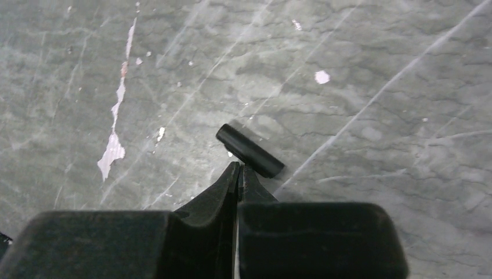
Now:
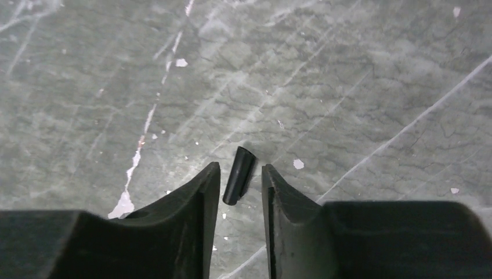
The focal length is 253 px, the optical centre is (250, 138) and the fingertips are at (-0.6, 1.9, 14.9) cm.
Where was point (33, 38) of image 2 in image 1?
out of view
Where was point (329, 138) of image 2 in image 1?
[363, 36]
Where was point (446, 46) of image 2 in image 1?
out of view
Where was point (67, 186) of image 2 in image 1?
[49, 134]
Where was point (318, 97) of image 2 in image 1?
out of view
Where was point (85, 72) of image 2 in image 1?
out of view
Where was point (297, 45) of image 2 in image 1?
out of view
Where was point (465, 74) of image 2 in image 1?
out of view
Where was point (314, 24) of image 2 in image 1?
out of view
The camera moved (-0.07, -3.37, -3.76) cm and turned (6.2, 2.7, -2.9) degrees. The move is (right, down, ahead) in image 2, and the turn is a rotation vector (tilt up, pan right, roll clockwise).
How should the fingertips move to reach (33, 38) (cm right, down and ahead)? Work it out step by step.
Same point in image 1: out of view, so can't triangulate
Estimated depth ≈ 21.0 cm
Right of the camera ≈ -18.3 cm
Down from the camera ≈ -8.4 cm
From the fingertips = (right, down, depth) − fingertips = (-18.3, -8.4, 21.0) − (-0.6, 1.9, 14.9) = (-17.7, -10.3, 6.1) cm
Between the fingers? no
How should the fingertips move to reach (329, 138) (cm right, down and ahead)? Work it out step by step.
Same point in image 1: (363, 36)
Lens distortion: small
Without the rotation = (363, 36) rotated by (-6.2, -2.7, 2.9) degrees = (349, 73)
Shift in y = 73 − 138 = -65 px
Pixels from centre = 73 − 138 = -65 px
Depth = (focal length × move down − pixels from centre × move ahead) ÷ shift = (253 × (-3.37) − (-65) × (-3.76)) ÷ (-65) = (-852.61 − 244.4) ÷ (-65) = -1097.01 ÷ (-65) = 16.9 cm
Right of the camera = (x − centre x) × depth ÷ focal length = (329 − 250) × 16.9 ÷ 253 = 5.3 cm
Down from the camera = (y − centre y) × depth ÷ focal length = (138 − 138) × 16.9 ÷ 253 = 0.0 cm
From the fingertips = (right, down, depth) − fingertips = (5.3, 0.0, 16.9) − (-0.6, 1.9, 14.9) = (5.9, -1.9, 2.0) cm
Between the fingers? no
